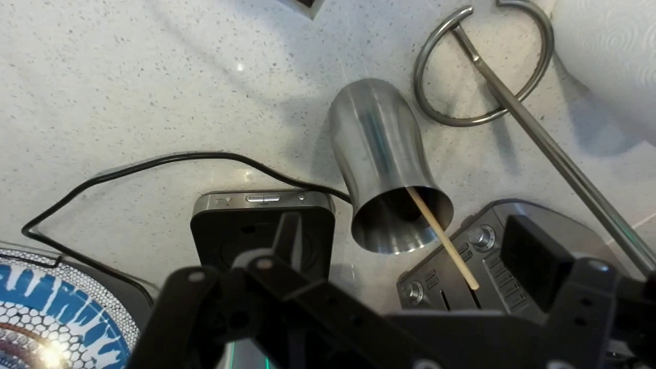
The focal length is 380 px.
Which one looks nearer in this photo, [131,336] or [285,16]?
[285,16]

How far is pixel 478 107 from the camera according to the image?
1.371ft

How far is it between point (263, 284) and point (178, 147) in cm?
34.4

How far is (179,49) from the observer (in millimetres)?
336

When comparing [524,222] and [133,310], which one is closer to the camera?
[524,222]

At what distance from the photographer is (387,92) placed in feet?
1.19

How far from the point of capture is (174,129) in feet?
1.29

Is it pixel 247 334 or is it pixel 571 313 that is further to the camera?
pixel 247 334

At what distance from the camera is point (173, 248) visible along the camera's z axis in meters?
0.53

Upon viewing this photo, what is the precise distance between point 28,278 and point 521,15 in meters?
0.66

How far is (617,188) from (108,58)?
648 mm

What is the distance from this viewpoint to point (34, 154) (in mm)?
394

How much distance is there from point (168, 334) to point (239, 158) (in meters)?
0.35

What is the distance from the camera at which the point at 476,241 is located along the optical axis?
19.71 inches

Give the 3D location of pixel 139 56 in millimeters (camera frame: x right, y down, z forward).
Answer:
(-170, -116, 336)

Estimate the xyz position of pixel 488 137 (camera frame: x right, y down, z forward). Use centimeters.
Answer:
(18.8, -5.8, 44.8)

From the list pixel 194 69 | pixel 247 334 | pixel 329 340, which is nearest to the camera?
pixel 329 340

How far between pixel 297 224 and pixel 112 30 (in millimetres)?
286

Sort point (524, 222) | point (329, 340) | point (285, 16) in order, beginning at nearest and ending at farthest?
1. point (329, 340)
2. point (524, 222)
3. point (285, 16)

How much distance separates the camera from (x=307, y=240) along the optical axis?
0.49 meters

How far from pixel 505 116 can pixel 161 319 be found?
16.90 inches

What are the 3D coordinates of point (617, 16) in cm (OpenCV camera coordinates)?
(21.7, -12.8, 28.4)

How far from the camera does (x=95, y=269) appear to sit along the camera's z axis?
1.771 ft
